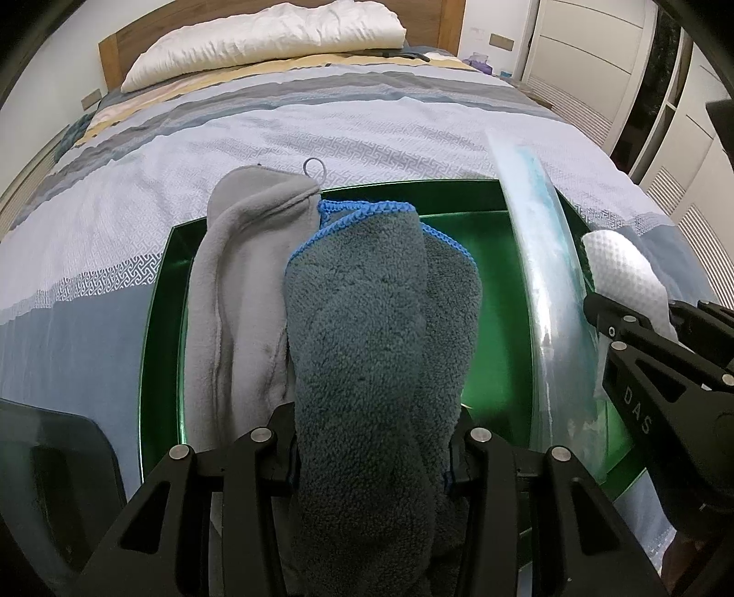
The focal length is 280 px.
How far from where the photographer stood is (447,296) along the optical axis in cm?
8.8

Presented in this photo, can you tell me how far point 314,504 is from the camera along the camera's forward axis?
0.063 meters

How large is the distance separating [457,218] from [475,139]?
186 millimetres

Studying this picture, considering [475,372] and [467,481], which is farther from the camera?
[475,372]

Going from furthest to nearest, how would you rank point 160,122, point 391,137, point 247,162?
1. point 160,122
2. point 391,137
3. point 247,162

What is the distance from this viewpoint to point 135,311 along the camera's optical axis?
13.9 centimetres

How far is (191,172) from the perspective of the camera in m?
0.220

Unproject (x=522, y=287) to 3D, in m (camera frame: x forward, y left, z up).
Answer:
(0.161, -0.099, 0.016)

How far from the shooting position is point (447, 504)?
6.7 cm

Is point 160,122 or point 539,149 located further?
point 160,122

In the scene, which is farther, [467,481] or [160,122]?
[160,122]

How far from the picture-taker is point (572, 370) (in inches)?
4.58

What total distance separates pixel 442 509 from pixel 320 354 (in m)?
0.059

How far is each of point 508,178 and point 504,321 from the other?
0.104m

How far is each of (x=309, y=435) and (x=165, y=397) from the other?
0.090 meters

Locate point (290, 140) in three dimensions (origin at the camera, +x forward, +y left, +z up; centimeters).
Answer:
(25.2, 8.1, 18.3)

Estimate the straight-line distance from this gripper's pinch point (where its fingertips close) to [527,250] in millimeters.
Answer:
119

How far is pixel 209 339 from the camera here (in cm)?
10.3

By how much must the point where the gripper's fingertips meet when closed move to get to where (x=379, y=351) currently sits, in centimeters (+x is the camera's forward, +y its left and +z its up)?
(-5.5, -0.4, 2.4)

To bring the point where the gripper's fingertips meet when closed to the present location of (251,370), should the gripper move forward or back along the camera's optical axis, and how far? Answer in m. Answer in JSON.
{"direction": "back", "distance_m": 0.025}

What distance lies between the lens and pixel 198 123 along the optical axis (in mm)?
306

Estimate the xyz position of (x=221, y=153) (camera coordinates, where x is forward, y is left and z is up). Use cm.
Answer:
(23.9, 15.5, 17.0)

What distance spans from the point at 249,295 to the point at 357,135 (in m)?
0.237

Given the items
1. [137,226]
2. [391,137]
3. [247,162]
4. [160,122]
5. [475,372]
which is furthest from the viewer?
[160,122]

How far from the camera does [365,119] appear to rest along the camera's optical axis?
0.291 metres

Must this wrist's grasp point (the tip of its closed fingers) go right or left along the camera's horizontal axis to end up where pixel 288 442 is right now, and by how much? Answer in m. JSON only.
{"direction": "left", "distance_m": 0.024}

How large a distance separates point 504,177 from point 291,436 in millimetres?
201
